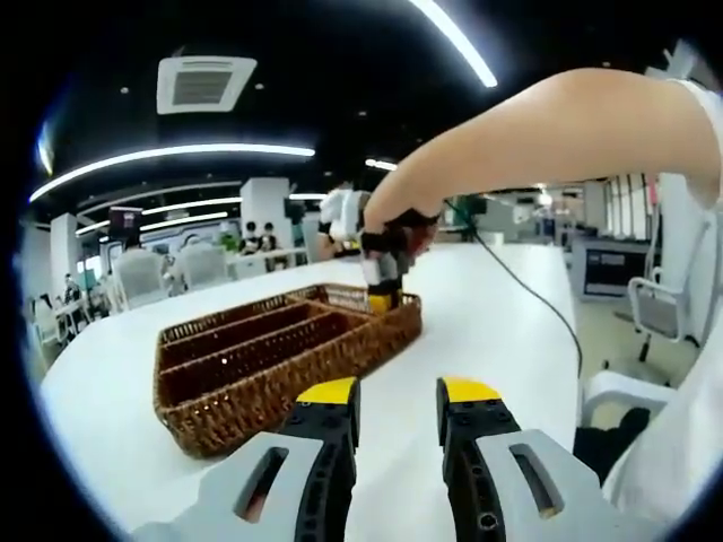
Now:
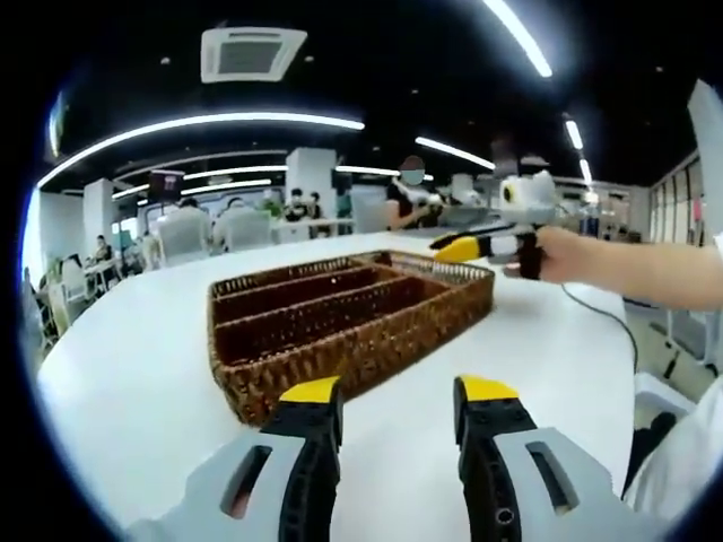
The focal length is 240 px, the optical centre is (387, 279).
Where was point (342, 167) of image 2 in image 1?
[295, 195]
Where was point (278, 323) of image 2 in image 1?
[214, 366]
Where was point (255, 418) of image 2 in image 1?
[195, 450]
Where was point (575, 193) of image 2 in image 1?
[529, 197]
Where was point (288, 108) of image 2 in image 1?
[240, 139]
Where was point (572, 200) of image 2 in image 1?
[526, 204]
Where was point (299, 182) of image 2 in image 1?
[254, 213]
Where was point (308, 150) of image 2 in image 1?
[261, 180]
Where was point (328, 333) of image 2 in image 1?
[259, 373]
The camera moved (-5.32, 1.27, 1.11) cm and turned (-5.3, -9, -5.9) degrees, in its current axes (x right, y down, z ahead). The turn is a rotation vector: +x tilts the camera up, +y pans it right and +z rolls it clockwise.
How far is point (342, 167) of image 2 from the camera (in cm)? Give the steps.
In image 1: (295, 195)
Lens distortion: too large to triangulate
Depth by eye ≈ 395.2 cm
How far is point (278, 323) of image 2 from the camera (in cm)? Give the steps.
In image 1: (214, 366)
Lens distortion: too large to triangulate
Depth by eye ≈ 21.0 cm
